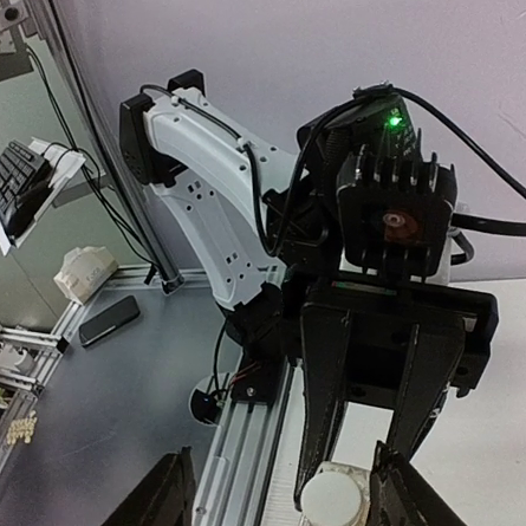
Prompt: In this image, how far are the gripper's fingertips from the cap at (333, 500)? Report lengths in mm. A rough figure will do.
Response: 14

